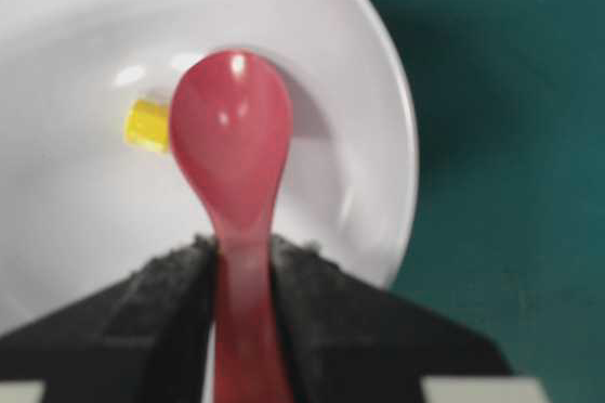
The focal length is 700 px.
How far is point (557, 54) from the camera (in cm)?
23.9
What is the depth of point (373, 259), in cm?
18.8
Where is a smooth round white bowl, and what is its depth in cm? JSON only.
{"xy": [36, 207], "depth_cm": 24.0}
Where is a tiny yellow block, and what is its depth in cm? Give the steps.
Location: (146, 122)
Opposite edges: (147, 101), (147, 148)
Size in the image = 148 − 101 = 47 px
Physical size ≈ 1.6 cm
Depth = focal length × physical size ÷ size in the image = 700 × 1.6 ÷ 47 = 23.8 cm
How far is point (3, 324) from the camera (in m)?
0.22
